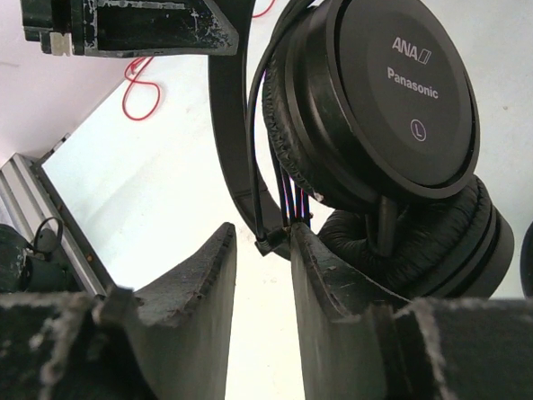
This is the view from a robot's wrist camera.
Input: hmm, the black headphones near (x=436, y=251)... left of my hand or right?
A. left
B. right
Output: B
